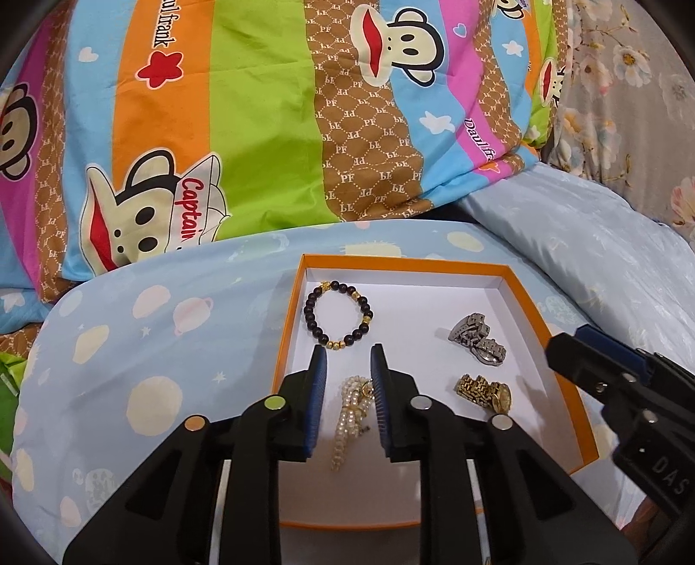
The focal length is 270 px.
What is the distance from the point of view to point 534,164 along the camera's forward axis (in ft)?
1.901

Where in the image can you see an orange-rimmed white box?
[524,286]

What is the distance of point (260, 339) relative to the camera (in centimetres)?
19.5

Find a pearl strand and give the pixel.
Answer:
[352,417]

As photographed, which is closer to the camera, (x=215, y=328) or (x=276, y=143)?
(x=215, y=328)

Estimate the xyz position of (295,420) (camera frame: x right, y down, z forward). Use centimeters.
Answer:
(-1.6, 4.3, 7.4)

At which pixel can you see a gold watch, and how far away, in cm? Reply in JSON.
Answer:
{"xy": [484, 391], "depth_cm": 15.6}

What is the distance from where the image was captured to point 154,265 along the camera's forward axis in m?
0.246

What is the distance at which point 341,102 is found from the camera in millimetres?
330

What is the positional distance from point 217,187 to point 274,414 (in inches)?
11.87

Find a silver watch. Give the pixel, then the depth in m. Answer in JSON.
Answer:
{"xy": [476, 339], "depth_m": 0.190}

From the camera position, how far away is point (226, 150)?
0.274m

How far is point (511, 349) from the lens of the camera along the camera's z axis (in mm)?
196

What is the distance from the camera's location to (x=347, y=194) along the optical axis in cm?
33.2

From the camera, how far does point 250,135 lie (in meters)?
0.280

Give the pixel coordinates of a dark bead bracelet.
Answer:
(339, 315)

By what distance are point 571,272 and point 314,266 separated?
301 millimetres

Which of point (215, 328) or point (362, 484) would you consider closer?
point (362, 484)

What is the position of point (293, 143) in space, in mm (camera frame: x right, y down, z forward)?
(-69, -178, 306)

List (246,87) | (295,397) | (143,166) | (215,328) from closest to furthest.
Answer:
(295,397) → (215,328) → (143,166) → (246,87)

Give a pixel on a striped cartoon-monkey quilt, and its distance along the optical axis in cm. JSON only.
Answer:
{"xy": [260, 108], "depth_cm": 27.7}

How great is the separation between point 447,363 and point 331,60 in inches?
16.23

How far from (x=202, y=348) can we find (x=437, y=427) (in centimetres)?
18.2
